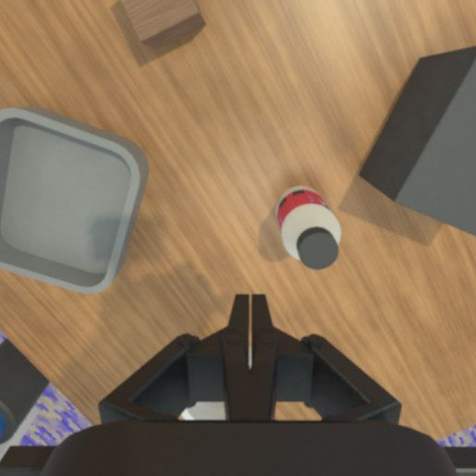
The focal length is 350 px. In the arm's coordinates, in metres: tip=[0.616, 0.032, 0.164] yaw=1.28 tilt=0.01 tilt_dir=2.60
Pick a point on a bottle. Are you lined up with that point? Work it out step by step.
Bottle: pixel (308, 227)
Going straight down, the gripper lands at: (250, 185)
Gap right in the image: about 0.044 m
Gap up in the image: about -0.011 m
Image right, in the arm's axes = (cos(yaw), sin(yaw)) = (cos(1.28), sin(1.28)) = (0.287, 0.958)
Image up, in the arm's axes = (-sin(yaw), cos(yaw)) = (-0.958, 0.287)
Move = gap right * image right + gap up * image up = 0.044 * (0.287, 0.958) + (-0.011) * (-0.958, 0.287) = (0.023, 0.039) m
New position = tip + move = (0.616, 0.032) + (0.023, 0.039) = (0.639, 0.071) m
Distance to move = sqrt(0.023^2 + 0.039^2) = 0.045 m
Lined up (within 0.02 m)? 0.045 >= 0.02, so no
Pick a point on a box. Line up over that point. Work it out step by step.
Box: pixel (451, 143)
Going straight down, the gripper lands at: (250, 185)
Gap right in the image: about 0.140 m
Gap up in the image: about 0.055 m
Image right, in the arm's axes = (cos(yaw), sin(yaw)) = (cos(1.28), sin(1.28)) = (0.287, 0.958)
Image up, in the arm's axes = (-sin(yaw), cos(yaw)) = (-0.958, 0.287)
Move = gap right * image right + gap up * image up = 0.140 * (0.287, 0.958) + 0.055 * (-0.958, 0.287) = (-0.013, 0.150) m
New position = tip + move = (0.616, 0.032) + (-0.013, 0.150) = (0.603, 0.182) m
Distance to move = sqrt((-0.013)^2 + 0.150^2) = 0.151 m
Lined up before moving (within 0.02 m)? 0.151 >= 0.02, so no
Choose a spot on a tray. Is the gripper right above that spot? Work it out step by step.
Tray: pixel (63, 198)
Going straight down, the gripper lands at: (250, 185)
Gap right in the image: about -0.186 m
Gap up in the image: about -0.014 m
Image right, in the arm's axes = (cos(yaw), sin(yaw)) = (cos(1.28), sin(1.28)) = (0.287, 0.958)
Image up, in the arm's axes = (-sin(yaw), cos(yaw)) = (-0.958, 0.287)
Move = gap right * image right + gap up * image up = -0.186 * (0.287, 0.958) + (-0.014) * (-0.958, 0.287) = (-0.040, -0.182) m
New position = tip + move = (0.616, 0.032) + (-0.040, -0.182) = (0.576, -0.150) m
Distance to move = sqrt((-0.040)^2 + (-0.182)^2) = 0.186 m
Lined up (within 0.02 m)? 0.186 >= 0.02, so no
